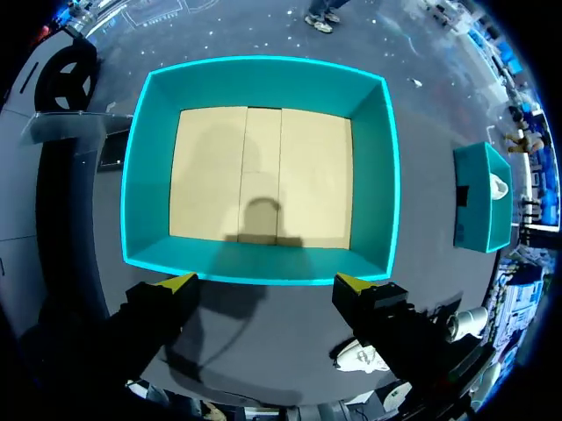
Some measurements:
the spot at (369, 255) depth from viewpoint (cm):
26.3
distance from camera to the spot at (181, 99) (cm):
27.5
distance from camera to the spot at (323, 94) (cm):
26.5
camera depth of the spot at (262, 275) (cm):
20.8
